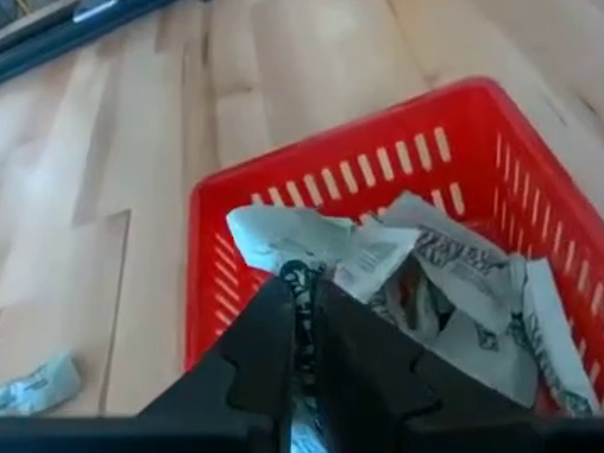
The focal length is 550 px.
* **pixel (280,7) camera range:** 0.426 m.
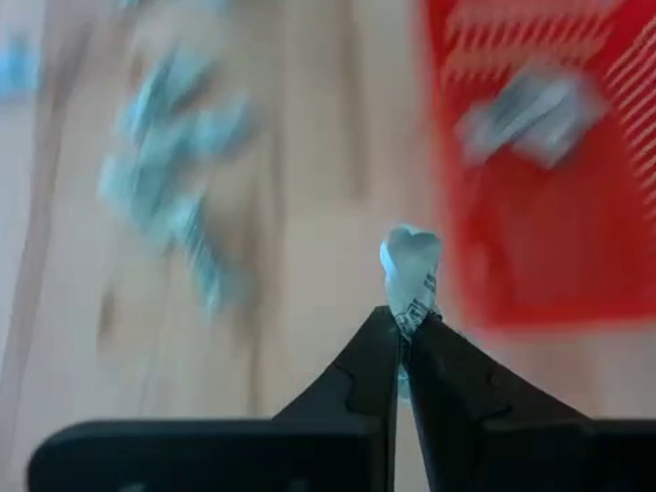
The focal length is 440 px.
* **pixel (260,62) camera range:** 0.255 m.
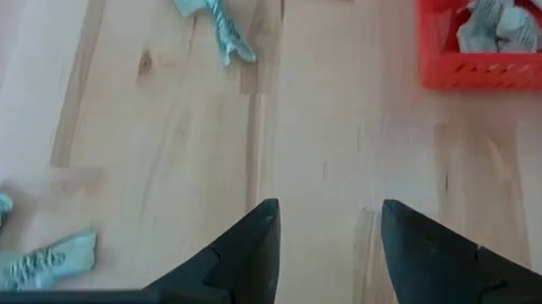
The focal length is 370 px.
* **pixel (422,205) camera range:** 0.184 m.
